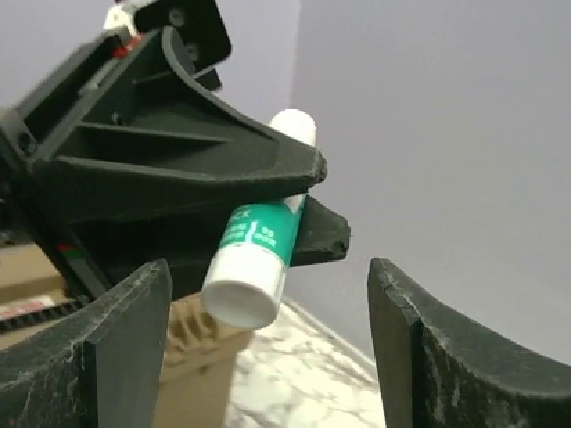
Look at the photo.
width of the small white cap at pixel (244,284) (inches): 0.7
